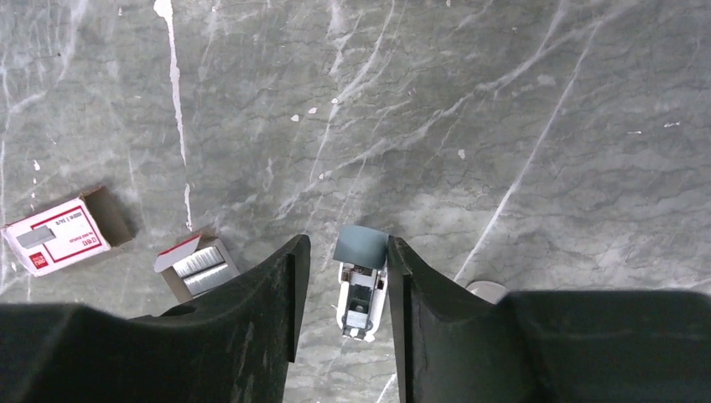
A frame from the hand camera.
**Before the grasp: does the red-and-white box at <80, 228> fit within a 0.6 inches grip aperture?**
No.

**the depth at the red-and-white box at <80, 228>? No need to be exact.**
9 inches, roughly.

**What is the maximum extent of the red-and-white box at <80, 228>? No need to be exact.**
I'd guess 3 inches.

